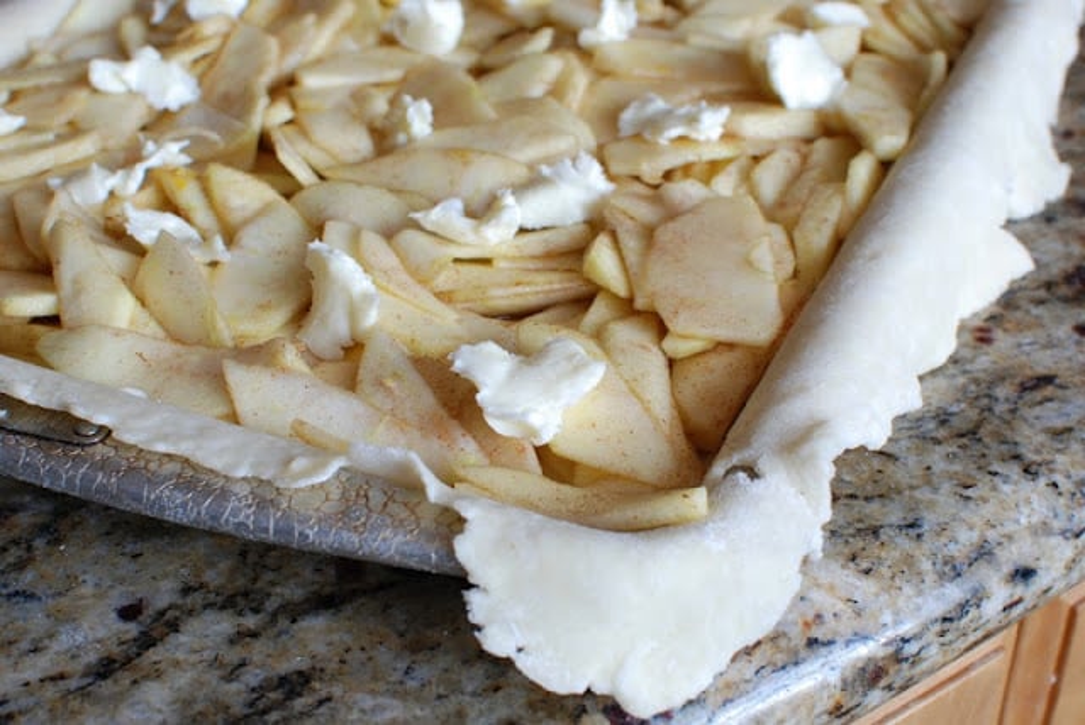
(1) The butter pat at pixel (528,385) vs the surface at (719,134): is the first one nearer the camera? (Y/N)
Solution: Y.
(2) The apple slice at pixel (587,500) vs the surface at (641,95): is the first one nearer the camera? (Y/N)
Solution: Y.
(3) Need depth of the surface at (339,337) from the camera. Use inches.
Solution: ~22.2 inches.
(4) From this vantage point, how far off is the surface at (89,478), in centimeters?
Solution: ~50.8 centimeters.
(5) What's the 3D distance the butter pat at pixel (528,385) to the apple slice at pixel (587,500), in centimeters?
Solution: ~3.8 centimeters.
